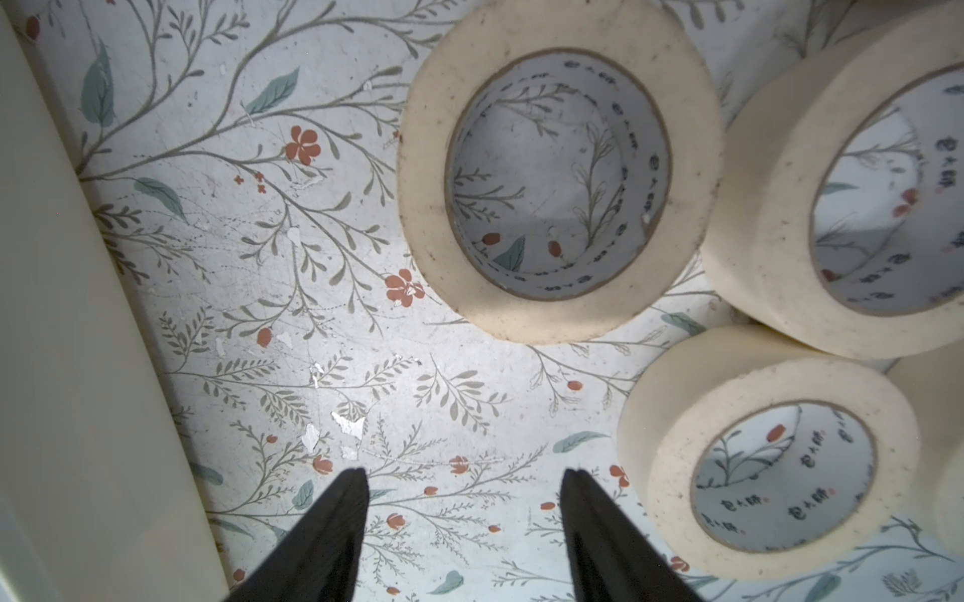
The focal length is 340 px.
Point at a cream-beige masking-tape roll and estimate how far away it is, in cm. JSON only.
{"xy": [768, 444], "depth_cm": 19.5}
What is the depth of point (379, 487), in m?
0.21
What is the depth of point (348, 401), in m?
0.19
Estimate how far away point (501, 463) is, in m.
0.20
